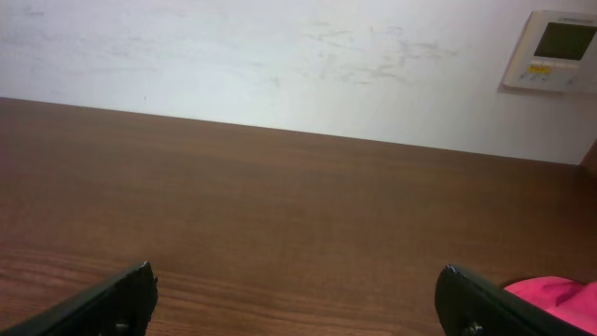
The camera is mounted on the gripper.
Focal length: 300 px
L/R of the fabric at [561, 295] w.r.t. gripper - Right
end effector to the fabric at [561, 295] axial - 16 centimeters
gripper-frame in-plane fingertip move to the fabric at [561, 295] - 27 centimeters to the right and 18 centimeters down
